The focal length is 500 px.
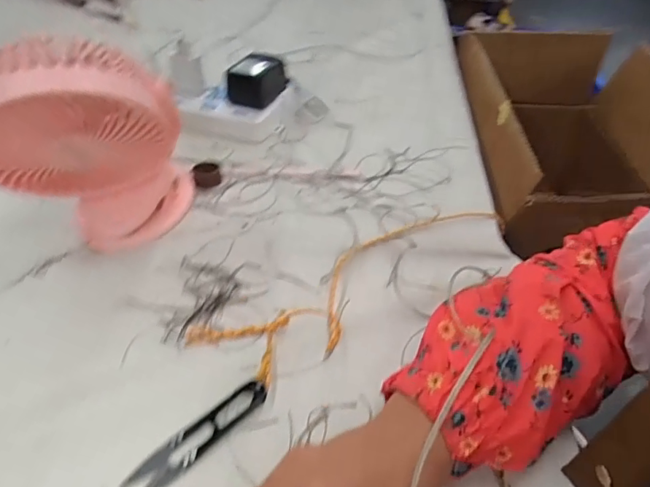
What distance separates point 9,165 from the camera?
0.36m

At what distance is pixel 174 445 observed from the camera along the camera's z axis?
1.105 feet

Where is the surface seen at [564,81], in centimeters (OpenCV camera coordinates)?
(44.2, -30.0, 88.5)

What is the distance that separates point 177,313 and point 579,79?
83.8cm

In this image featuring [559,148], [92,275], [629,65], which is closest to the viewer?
[92,275]

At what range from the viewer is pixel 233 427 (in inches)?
13.53

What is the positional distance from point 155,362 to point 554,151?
78.6 centimetres

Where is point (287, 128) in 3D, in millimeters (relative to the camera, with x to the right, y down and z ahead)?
(-44, -138, 588)

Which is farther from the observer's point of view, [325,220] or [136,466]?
[325,220]

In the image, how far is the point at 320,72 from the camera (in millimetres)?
690

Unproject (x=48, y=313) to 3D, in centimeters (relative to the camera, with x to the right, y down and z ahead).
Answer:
(-21.8, 5.5, 40.6)

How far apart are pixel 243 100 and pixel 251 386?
1.144 feet

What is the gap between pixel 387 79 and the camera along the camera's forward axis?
0.69 metres

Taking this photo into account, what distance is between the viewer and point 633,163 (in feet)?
2.97

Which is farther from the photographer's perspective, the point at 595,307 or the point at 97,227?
the point at 97,227

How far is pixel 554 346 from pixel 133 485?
0.27 metres

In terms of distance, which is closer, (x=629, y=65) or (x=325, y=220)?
(x=325, y=220)

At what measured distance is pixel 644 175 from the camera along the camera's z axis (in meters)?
0.92

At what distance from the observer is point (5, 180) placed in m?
0.38

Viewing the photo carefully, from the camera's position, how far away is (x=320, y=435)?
0.34m

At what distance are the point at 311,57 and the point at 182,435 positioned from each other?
567mm

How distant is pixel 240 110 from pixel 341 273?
0.26m

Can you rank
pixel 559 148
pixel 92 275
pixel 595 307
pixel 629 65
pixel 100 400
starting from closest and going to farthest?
pixel 595 307, pixel 100 400, pixel 92 275, pixel 629 65, pixel 559 148
